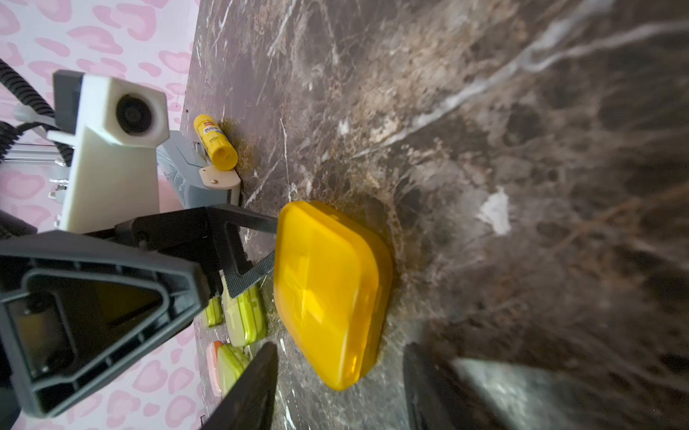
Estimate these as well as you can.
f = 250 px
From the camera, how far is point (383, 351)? Approx. 115 mm
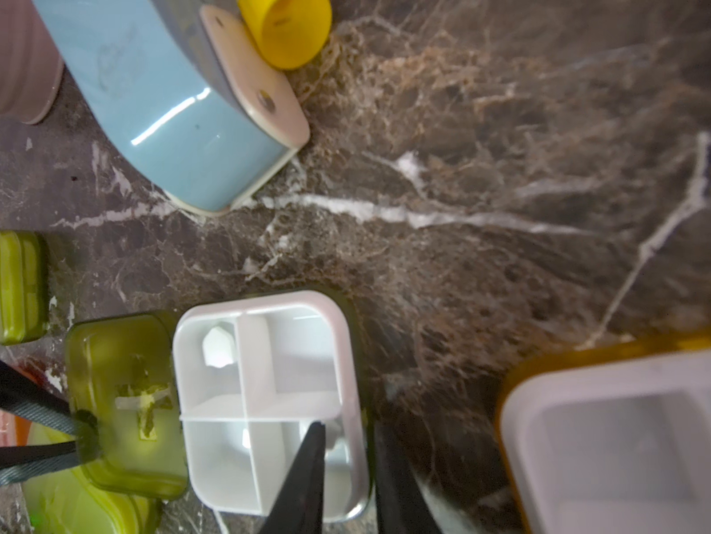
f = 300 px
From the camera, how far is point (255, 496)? Approx. 100 mm
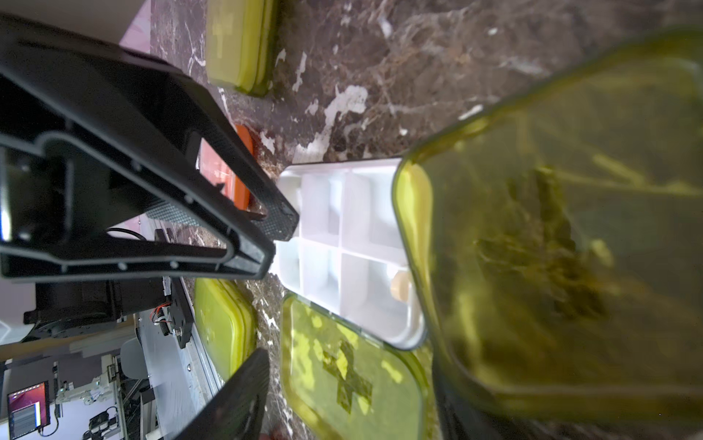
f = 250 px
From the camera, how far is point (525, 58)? Approx. 72 mm
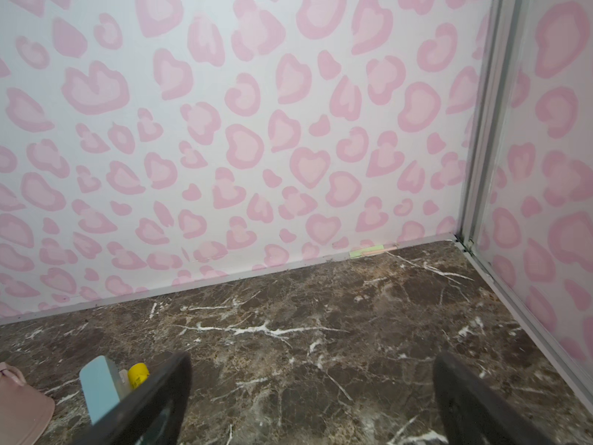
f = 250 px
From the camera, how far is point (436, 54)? Approx. 366 mm
